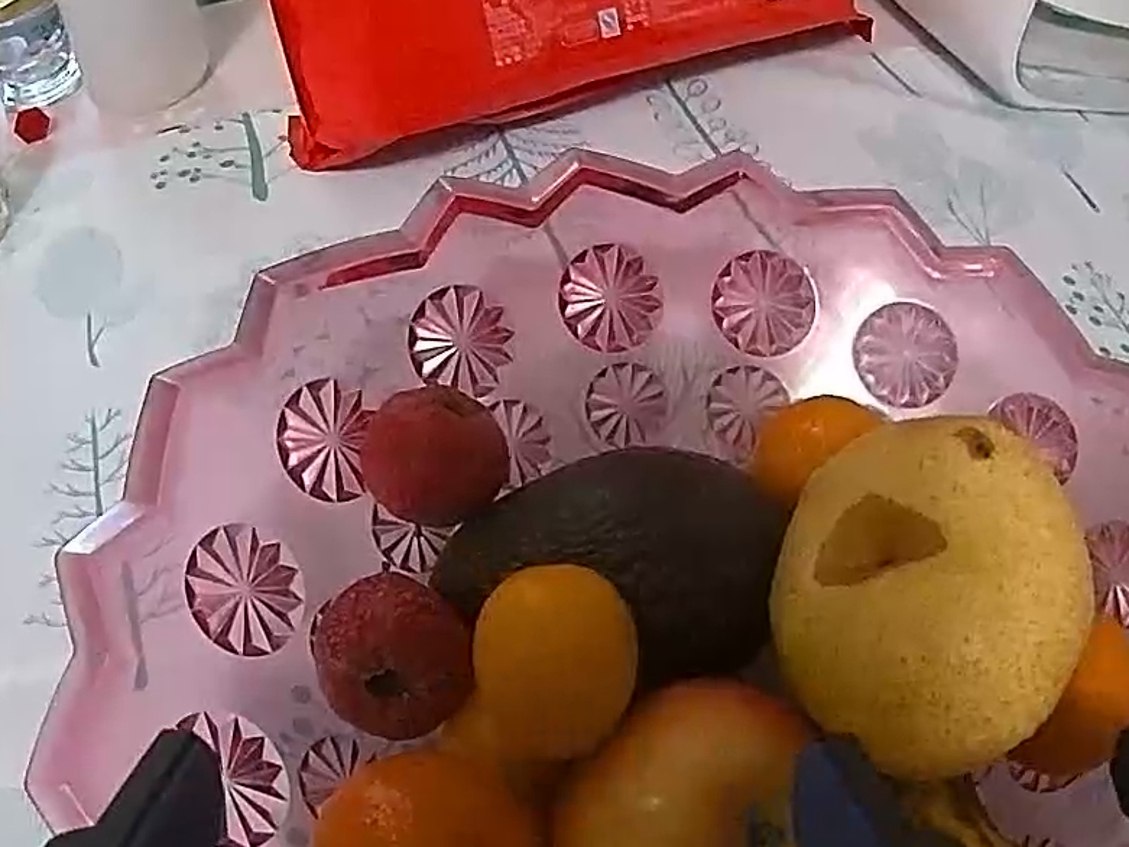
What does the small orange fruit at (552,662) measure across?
3.1 centimetres
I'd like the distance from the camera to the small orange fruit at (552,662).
16.0 centimetres
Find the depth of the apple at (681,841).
14.5 centimetres
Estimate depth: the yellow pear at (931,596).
14.1 centimetres
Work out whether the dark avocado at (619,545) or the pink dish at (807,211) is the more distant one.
the pink dish
